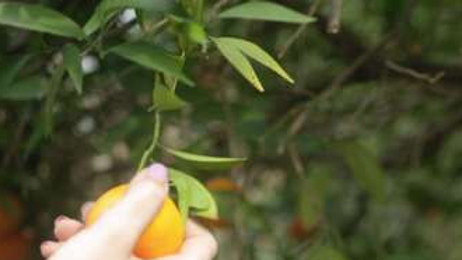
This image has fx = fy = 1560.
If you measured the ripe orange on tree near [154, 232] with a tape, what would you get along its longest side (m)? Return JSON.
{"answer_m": 0.058}

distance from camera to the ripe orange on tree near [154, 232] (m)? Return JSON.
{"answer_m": 0.954}

